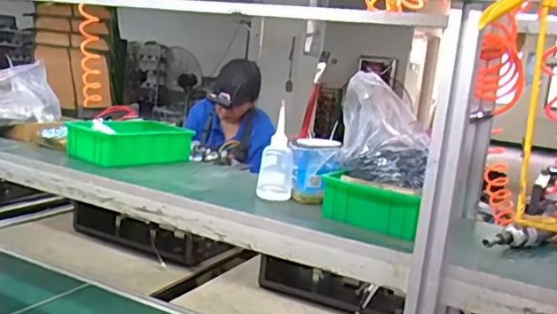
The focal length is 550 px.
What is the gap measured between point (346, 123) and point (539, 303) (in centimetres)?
43.2

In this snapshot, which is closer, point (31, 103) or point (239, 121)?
point (31, 103)

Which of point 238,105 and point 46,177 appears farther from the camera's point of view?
point 238,105

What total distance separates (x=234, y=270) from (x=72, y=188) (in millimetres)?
792

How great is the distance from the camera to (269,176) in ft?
3.532

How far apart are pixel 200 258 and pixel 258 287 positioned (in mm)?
202

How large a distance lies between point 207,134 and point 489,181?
3.561 ft

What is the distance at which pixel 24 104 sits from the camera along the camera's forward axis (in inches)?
51.86

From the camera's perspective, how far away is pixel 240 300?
5.097ft

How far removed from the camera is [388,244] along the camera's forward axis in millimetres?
882

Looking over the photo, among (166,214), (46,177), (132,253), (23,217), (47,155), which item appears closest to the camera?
(166,214)

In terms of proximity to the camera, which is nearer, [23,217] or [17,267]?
[17,267]

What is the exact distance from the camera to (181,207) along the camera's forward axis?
0.978m

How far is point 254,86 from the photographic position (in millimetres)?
2088

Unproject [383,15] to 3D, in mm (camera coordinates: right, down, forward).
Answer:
(247, -332, 1295)

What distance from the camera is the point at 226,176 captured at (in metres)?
1.223

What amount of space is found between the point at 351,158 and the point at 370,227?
5.67 inches

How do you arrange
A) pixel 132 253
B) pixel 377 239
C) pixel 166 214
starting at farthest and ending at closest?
pixel 132 253 > pixel 166 214 > pixel 377 239

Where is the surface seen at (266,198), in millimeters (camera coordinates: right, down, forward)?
(-22, 77, 1030)

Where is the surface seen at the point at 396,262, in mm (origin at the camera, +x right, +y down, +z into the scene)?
(174, 156, 811)

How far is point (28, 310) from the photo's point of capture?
132.0cm

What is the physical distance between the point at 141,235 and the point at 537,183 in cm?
124.6

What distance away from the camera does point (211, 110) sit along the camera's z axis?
2.230m
